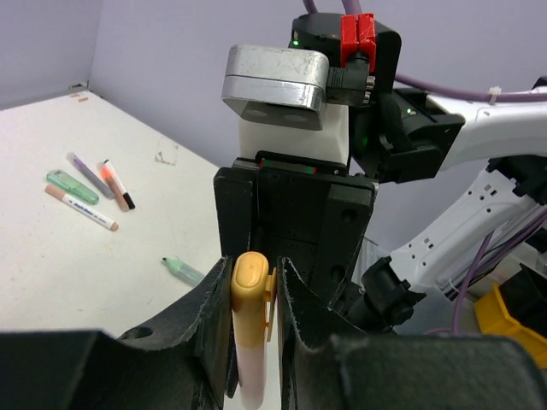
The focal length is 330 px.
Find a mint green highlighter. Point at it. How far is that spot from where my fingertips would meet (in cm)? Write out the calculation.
Where the fingertips would meet: pixel (260, 262), depth: about 14.8 cm
Mint green highlighter: pixel (57, 177), depth: about 52.2 cm
Ahead = object depth - fingertip depth = 52.2 - 14.8 = 37.4 cm
Right of the fingertips: about -34.2 cm
Down from the fingertips: about -7.2 cm
Total distance = sqrt(ahead^2 + right^2 + down^2) = sqrt(37.4^2 + (-34.2)^2 + (-7.2)^2) = 51.2 cm
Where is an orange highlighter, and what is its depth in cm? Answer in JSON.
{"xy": [253, 285], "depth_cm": 12.8}
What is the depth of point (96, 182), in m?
0.560
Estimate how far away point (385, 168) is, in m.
0.251
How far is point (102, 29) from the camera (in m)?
0.758
